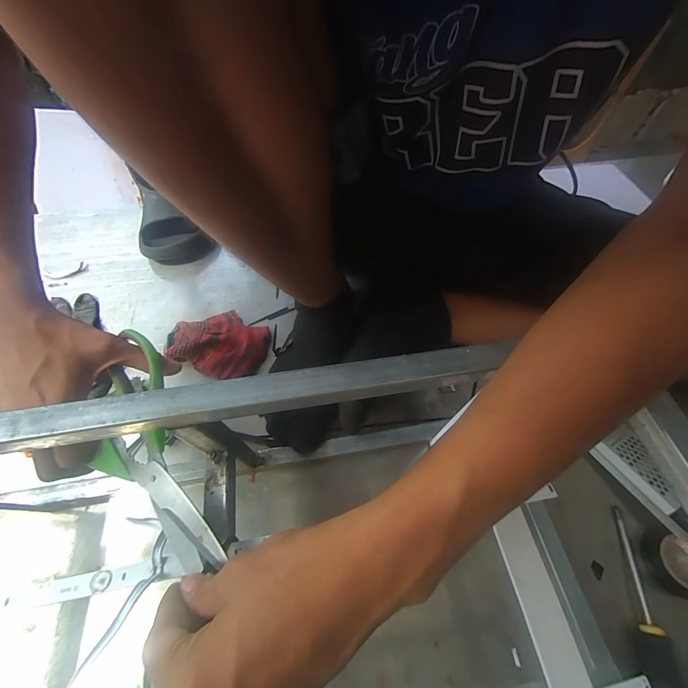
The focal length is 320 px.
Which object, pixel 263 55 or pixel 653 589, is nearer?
pixel 263 55

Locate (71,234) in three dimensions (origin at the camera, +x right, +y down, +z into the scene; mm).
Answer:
(-468, -188, 558)

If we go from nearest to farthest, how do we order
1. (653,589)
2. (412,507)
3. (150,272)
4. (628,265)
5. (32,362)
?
(412,507)
(628,265)
(32,362)
(653,589)
(150,272)

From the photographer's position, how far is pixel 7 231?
0.251 m

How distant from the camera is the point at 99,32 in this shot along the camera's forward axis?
0.385 ft

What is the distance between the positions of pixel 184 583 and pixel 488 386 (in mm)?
211

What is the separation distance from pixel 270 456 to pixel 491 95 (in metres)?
0.362

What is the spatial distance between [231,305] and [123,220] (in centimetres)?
30.0

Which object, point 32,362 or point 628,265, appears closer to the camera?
point 628,265

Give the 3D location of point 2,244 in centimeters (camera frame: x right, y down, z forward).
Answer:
(-25.9, -7.6, 24.6)

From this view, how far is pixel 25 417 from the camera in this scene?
0.624 ft

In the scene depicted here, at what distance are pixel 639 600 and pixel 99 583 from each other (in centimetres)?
46.2

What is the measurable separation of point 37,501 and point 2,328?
197mm

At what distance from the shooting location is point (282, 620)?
5.25 inches

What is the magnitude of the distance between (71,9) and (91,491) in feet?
1.257

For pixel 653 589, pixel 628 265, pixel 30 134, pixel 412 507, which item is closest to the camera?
pixel 412 507

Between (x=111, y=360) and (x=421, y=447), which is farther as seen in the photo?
(x=421, y=447)

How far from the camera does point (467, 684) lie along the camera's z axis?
11.02 inches

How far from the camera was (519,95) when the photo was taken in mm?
195

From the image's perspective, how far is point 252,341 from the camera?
17.28 inches

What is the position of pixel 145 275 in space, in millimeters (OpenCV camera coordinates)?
(-315, -108, 515)

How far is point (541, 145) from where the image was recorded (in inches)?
8.74

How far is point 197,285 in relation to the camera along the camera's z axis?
50.7cm
